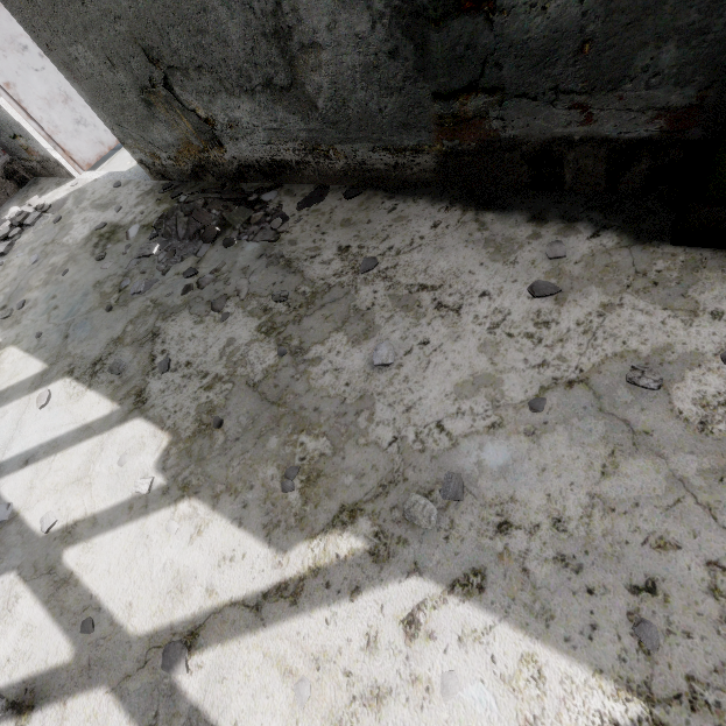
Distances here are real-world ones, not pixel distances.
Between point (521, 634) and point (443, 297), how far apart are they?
2062mm

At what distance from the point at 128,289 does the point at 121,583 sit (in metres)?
3.13

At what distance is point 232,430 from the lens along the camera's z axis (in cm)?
281

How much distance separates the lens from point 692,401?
6.51 feet

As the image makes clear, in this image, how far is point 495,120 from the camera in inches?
109

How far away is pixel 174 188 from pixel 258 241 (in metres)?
2.36

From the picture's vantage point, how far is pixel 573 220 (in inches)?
111

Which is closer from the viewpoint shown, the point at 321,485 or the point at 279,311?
the point at 321,485

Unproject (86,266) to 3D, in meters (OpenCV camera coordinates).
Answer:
(-3.65, -1.28, 4.88)

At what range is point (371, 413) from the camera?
8.29 ft

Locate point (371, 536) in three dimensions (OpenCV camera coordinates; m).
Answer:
(0.05, 0.99, 2.13)

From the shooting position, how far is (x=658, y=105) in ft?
7.47

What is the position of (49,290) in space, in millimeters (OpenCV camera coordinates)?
(-4127, -954, 4864)

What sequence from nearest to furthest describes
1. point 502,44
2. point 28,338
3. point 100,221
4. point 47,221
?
point 502,44 → point 28,338 → point 100,221 → point 47,221

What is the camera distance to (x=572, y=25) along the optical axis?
2136 millimetres

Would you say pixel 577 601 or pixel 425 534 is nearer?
pixel 577 601

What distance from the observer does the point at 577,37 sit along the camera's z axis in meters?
2.17

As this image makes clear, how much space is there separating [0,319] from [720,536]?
7263mm

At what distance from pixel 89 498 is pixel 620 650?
137 inches

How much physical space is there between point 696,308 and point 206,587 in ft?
11.1

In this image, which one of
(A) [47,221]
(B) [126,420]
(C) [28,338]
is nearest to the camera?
(B) [126,420]

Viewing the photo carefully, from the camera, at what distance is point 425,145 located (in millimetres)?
3172

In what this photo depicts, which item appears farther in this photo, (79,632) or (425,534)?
(79,632)
